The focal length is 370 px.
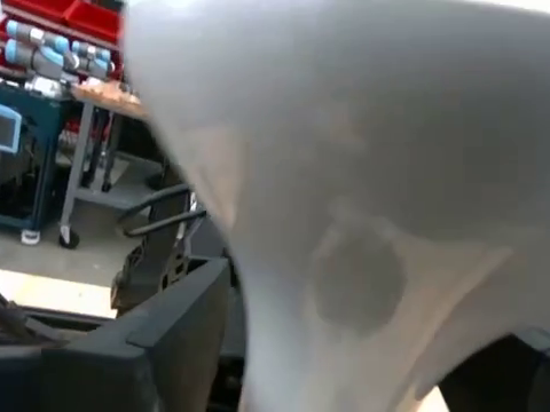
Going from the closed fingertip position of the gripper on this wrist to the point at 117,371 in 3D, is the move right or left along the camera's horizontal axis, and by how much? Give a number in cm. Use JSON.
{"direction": "left", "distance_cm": 3.3}

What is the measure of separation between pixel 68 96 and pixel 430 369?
244.0cm

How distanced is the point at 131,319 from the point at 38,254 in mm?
2314

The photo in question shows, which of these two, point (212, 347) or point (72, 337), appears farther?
point (72, 337)

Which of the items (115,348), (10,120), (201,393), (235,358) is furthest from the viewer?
(10,120)

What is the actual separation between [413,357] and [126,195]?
261.2 cm

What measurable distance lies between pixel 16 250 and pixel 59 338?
179.4 cm

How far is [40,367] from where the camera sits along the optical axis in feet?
0.113

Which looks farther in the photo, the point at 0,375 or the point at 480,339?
the point at 480,339

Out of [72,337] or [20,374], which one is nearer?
[20,374]

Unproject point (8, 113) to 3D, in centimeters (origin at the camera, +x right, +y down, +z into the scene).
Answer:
(-135.1, -46.8, 188.2)

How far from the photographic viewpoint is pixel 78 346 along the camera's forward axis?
5.6cm

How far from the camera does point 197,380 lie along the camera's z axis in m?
0.079

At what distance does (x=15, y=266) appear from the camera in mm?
1849

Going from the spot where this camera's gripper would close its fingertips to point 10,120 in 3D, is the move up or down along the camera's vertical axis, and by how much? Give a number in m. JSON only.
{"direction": "up", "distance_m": 0.456}

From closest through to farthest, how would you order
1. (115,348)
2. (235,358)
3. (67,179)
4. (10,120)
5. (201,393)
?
(115,348)
(201,393)
(235,358)
(10,120)
(67,179)

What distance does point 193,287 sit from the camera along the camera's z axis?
0.268 ft

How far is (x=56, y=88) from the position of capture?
205.4 cm

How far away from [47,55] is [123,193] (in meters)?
0.898

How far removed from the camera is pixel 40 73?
6.731 feet

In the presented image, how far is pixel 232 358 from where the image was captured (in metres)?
0.173

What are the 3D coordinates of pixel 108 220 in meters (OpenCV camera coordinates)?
(-1.183, 0.102, 2.635)

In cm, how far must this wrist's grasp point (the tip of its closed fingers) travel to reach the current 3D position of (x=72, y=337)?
55.6

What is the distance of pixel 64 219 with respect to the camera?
2208mm

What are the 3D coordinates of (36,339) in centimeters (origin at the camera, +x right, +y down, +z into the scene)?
(-33.2, 18.6, 51.3)

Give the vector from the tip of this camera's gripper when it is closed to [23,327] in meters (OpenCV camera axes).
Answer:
(-0.356, 0.147, 0.395)

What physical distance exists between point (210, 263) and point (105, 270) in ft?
7.221
